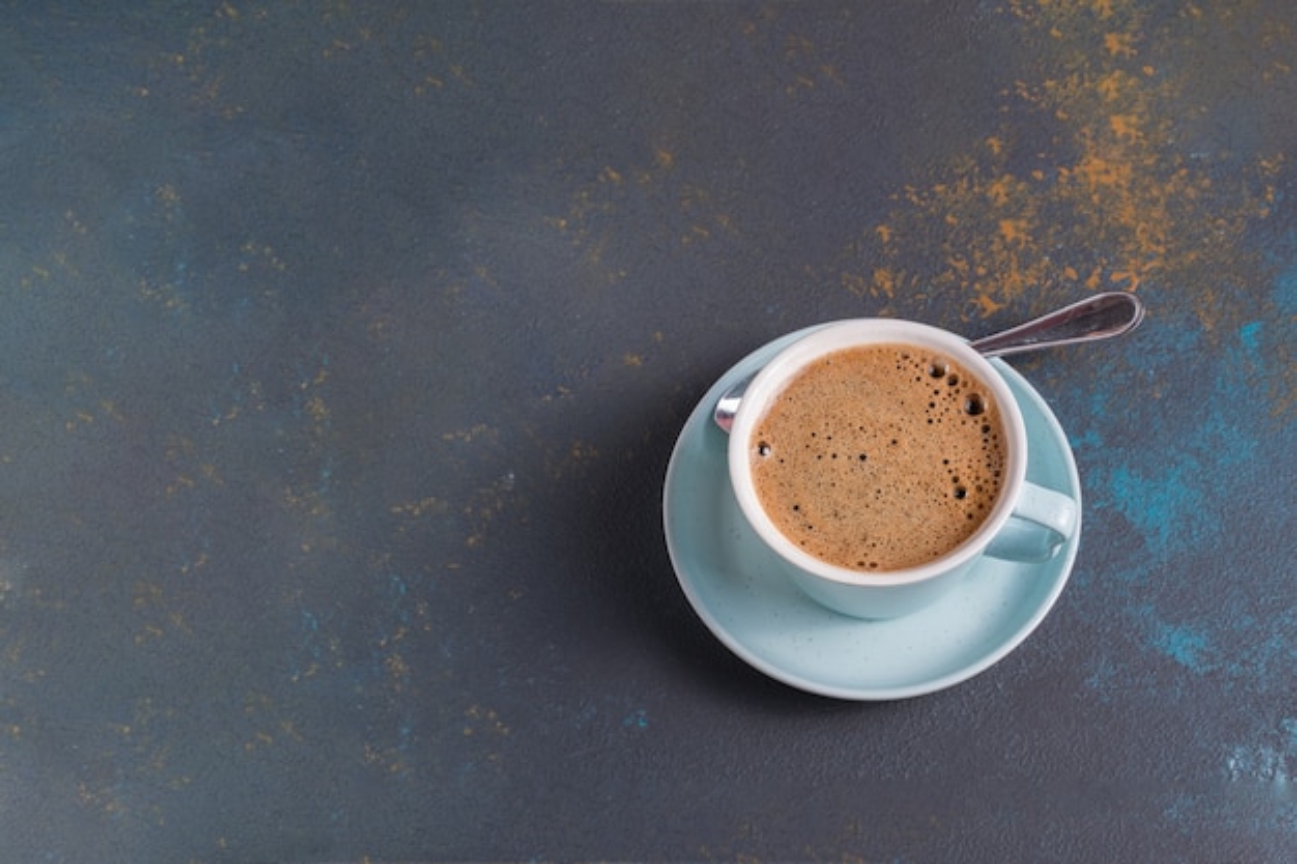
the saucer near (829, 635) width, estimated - 13 cm
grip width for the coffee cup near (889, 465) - 9 cm
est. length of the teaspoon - 15 cm
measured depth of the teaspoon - 70 cm
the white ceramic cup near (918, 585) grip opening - 9 cm
